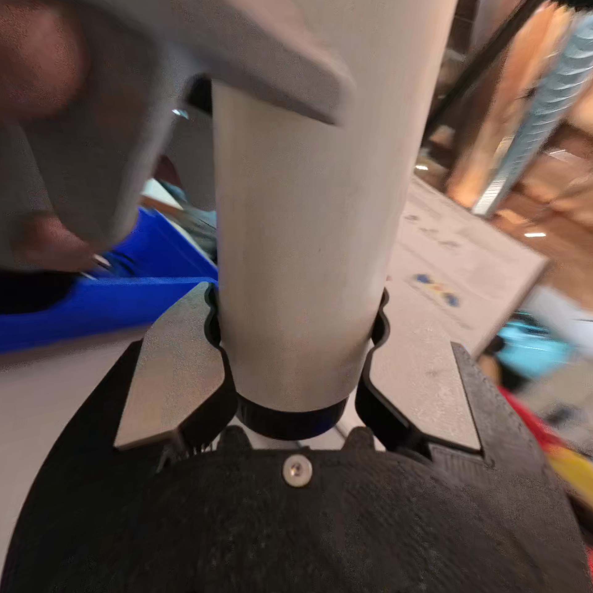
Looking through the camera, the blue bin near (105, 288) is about 26 centimeters away.
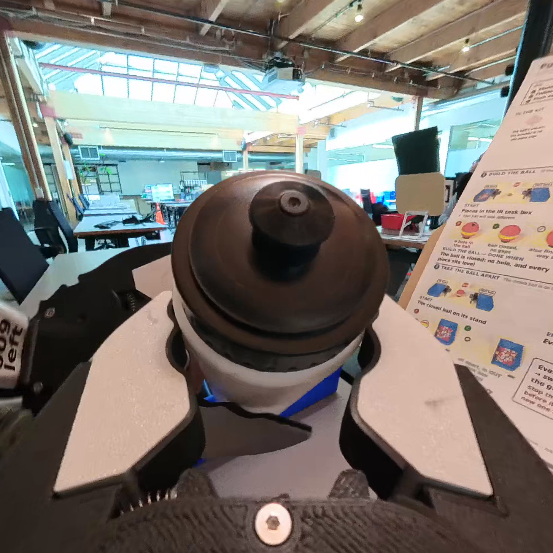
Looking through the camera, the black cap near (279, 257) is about 8 centimeters away.
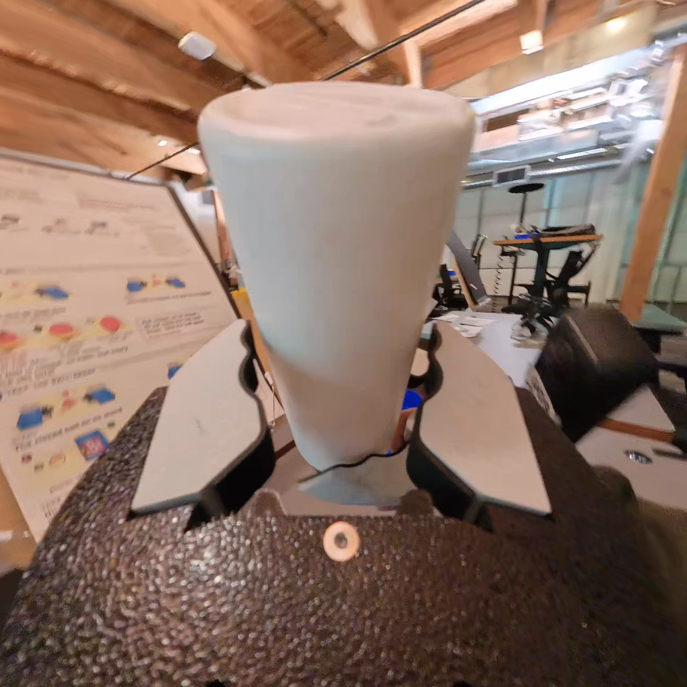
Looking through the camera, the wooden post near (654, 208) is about 276 centimeters away.
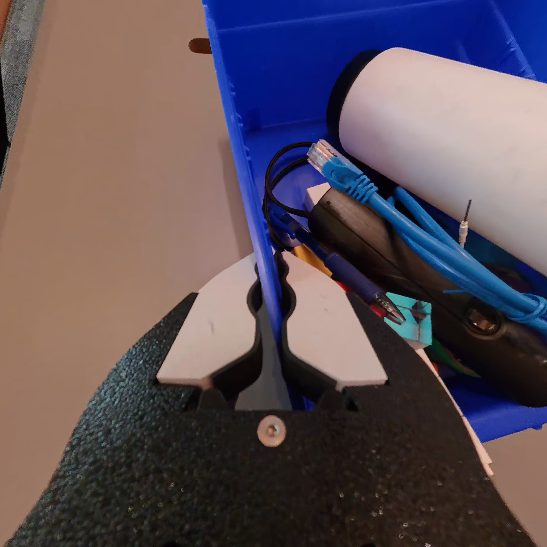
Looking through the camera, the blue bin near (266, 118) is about 21 centimeters away.
